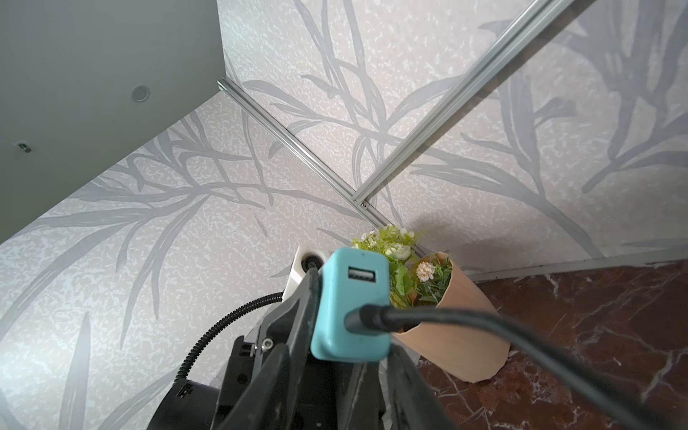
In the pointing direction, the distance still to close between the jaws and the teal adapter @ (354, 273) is 1.7 centimetres.
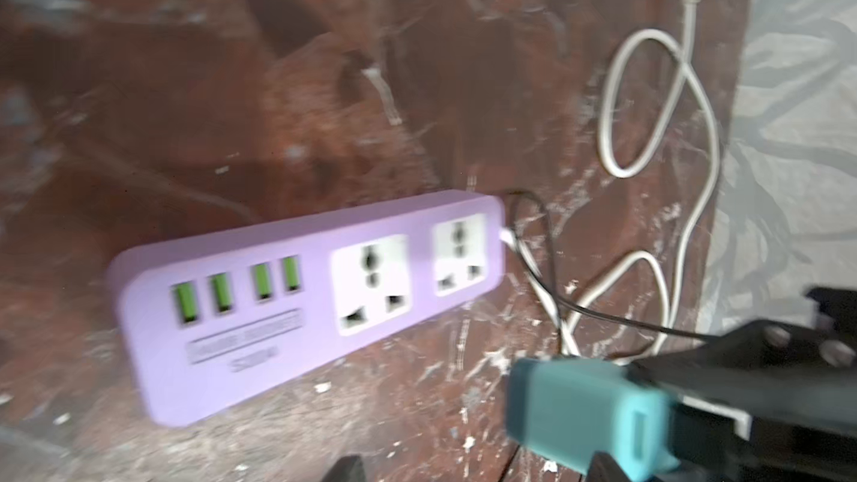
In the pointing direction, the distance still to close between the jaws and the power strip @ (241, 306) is 4.8 centimetres.
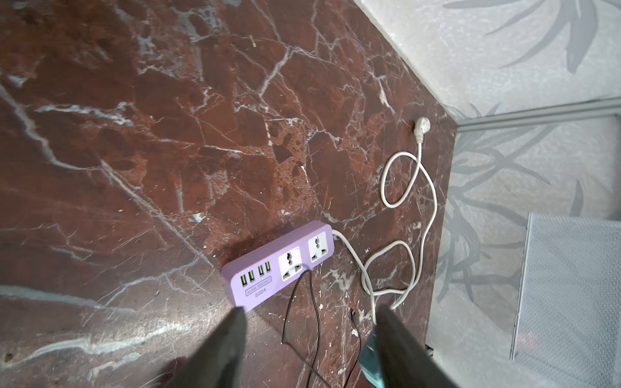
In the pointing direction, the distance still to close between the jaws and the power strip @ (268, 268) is 13.6 centimetres.
